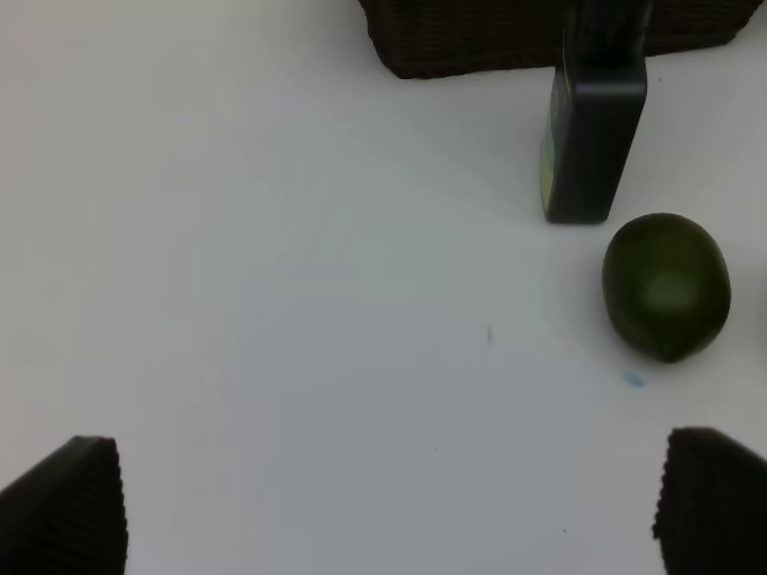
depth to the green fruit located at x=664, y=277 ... 37.1cm
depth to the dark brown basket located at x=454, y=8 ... 46.1cm
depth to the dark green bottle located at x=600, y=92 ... 36.8cm
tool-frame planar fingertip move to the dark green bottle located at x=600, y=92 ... right: 10.4cm, up: 0.3cm
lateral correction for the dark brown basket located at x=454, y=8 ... right: 4.8cm
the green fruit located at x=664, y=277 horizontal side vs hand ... right
